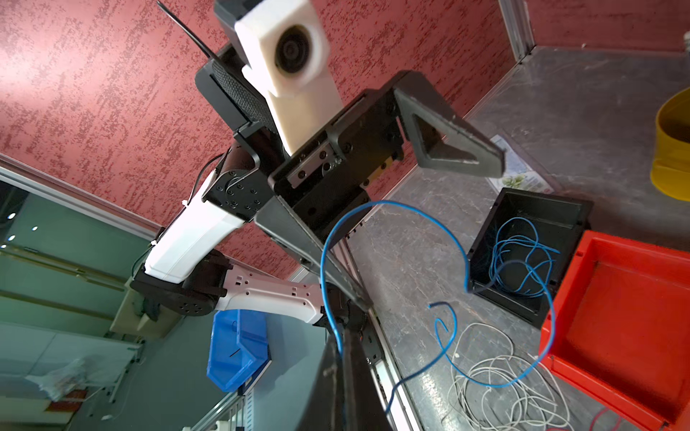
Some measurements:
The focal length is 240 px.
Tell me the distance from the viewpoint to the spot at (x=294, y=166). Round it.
17cm

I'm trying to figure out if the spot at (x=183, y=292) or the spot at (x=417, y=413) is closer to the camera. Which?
The spot at (x=183, y=292)

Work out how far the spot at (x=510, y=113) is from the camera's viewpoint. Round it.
59cm

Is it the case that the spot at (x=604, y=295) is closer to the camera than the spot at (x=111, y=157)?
Yes

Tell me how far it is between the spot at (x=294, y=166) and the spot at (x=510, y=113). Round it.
64cm

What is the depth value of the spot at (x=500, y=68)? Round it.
70cm

